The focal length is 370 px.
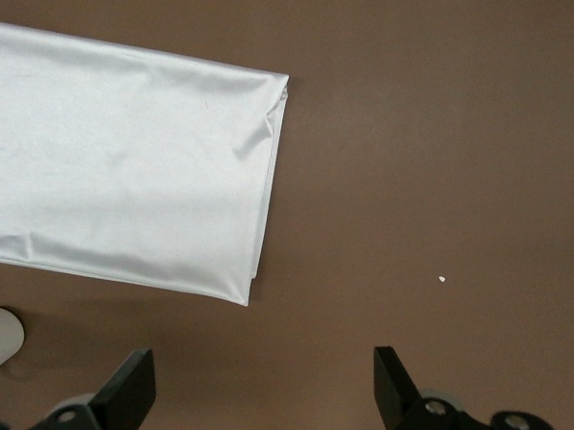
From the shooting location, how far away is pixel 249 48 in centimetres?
53.7

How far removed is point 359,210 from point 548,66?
0.344m

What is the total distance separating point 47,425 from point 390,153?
52.8cm

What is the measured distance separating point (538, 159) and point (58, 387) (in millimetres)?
844

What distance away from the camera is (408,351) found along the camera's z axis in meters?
0.599

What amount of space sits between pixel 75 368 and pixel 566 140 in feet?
2.788

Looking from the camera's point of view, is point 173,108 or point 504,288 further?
point 504,288

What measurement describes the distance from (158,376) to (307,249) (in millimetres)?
323

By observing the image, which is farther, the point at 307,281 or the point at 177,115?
the point at 307,281

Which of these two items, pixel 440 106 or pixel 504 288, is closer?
pixel 440 106

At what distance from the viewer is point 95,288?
58.6cm

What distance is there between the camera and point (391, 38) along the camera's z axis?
0.534 m

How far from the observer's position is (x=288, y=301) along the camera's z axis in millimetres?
588

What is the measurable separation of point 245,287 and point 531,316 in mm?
461

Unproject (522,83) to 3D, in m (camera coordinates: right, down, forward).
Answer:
(0.346, -0.194, 0.541)

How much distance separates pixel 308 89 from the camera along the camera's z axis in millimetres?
544

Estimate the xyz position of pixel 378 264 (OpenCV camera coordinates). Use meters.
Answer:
(0.142, 0.077, 0.579)

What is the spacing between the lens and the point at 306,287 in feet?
1.918

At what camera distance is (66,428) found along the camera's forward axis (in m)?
0.098

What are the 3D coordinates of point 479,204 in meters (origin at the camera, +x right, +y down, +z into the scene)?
(0.294, -0.016, 0.566)

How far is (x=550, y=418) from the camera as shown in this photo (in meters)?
0.613
